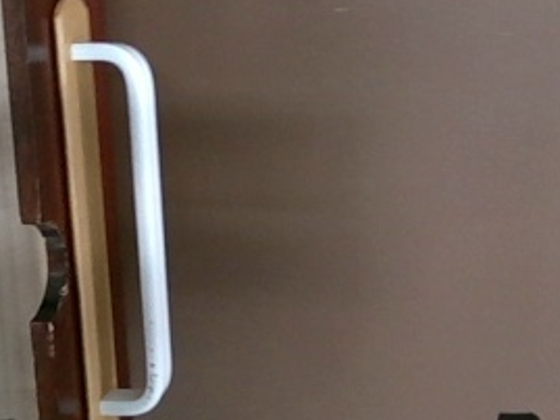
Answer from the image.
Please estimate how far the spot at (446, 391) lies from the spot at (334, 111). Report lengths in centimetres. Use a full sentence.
As the crow flies, the spot at (446, 391) to the spot at (334, 111) is 18.6 cm.
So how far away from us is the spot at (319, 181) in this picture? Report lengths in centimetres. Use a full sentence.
From where the picture was taken, the spot at (319, 181) is about 48.3 cm away.
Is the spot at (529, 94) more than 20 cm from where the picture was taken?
yep
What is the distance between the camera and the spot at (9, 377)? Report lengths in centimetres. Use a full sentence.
Measured from the camera, the spot at (9, 377) is 42.4 cm away.
